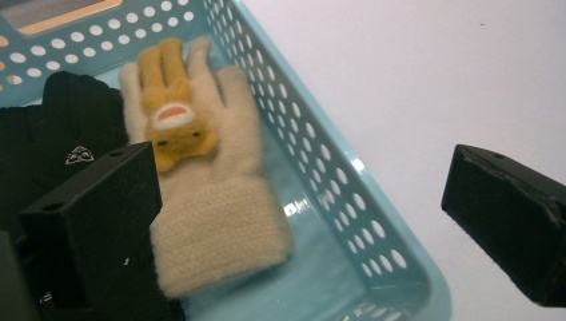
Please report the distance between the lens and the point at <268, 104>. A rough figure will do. The point at <268, 104> sits about 8 in away.
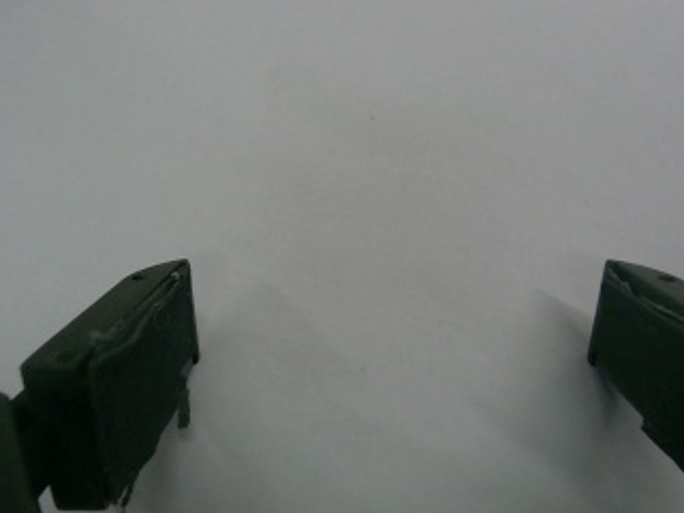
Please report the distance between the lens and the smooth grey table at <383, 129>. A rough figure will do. The smooth grey table at <383, 129> sits about 5 in away.
